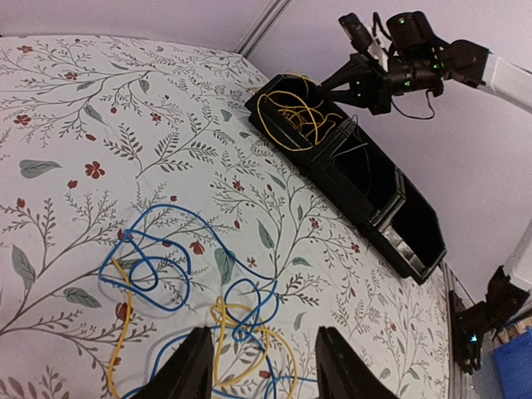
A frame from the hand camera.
### How far to the side of the end effector does the black three-compartment tray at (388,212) lie (centimetres)?
right by 16.8 cm

### Tell me the distance from the camera to the black three-compartment tray. (in centimetres)
35.9 cm

